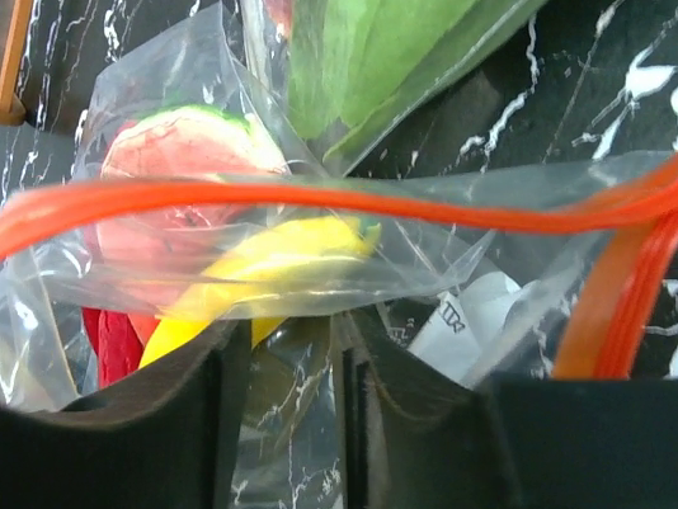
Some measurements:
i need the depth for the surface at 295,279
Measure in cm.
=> Depth: 15.5 cm.
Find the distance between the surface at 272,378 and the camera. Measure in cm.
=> 20.9 cm from the camera.
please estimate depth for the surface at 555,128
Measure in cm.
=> 13.6 cm from the camera.
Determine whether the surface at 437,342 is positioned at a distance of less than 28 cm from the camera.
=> Yes
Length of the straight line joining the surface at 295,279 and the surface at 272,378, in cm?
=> That's roughly 7.1 cm.
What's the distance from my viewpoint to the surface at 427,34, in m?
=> 0.134 m, roughly.
